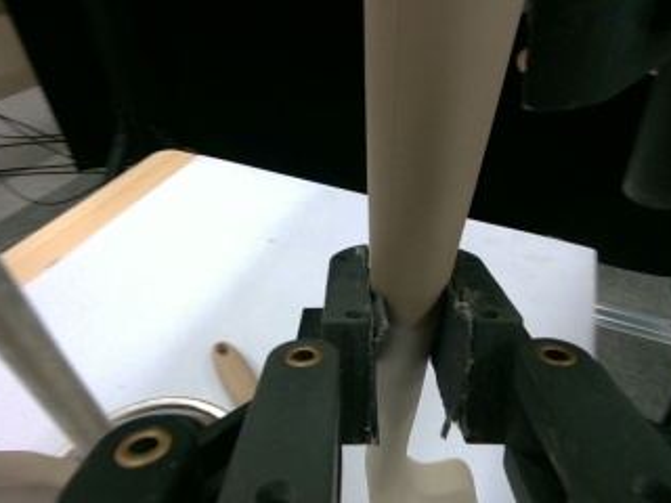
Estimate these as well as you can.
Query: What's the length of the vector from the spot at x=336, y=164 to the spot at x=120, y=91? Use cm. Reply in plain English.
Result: The spot at x=120, y=91 lies at a distance from the spot at x=336, y=164 of about 61.2 centimeters.
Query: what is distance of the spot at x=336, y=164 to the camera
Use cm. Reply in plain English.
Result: Looking through the camera, the spot at x=336, y=164 is about 128.5 centimeters away.
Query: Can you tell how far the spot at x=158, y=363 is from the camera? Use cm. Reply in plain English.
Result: From where the picture was taken, the spot at x=158, y=363 is about 37.1 centimeters away.
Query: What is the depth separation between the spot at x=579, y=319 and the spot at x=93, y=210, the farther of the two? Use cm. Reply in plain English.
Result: Seen from the camera, the spot at x=93, y=210 lies further off than the spot at x=579, y=319 by about 15.0 centimeters.
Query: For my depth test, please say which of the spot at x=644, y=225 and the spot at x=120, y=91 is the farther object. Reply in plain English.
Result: For the spot at x=644, y=225 versus the spot at x=120, y=91, the deeper object is the spot at x=120, y=91.
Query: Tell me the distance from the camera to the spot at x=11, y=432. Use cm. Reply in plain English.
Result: The distance from the camera to the spot at x=11, y=432 is 32.9 centimeters.
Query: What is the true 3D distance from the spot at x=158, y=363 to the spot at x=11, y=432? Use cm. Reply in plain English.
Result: The vector from the spot at x=158, y=363 to the spot at x=11, y=432 has a length of 10.2 centimeters.
